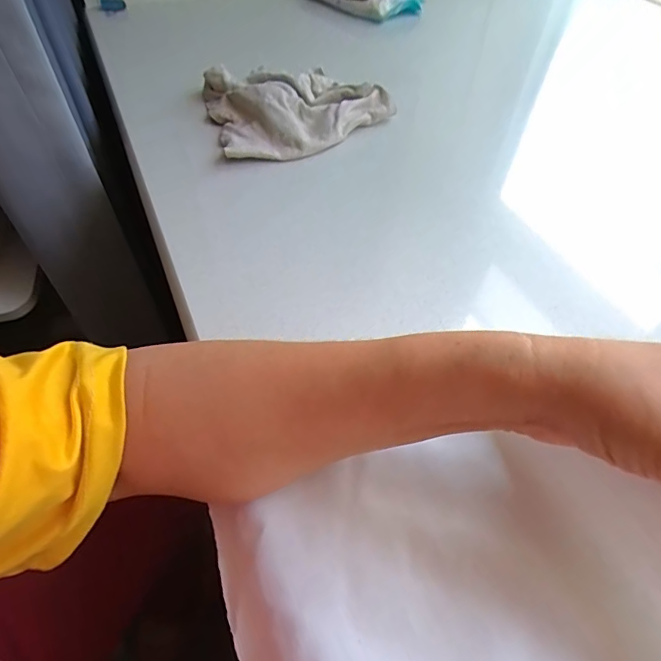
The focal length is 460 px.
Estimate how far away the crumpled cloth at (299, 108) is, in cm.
48.5
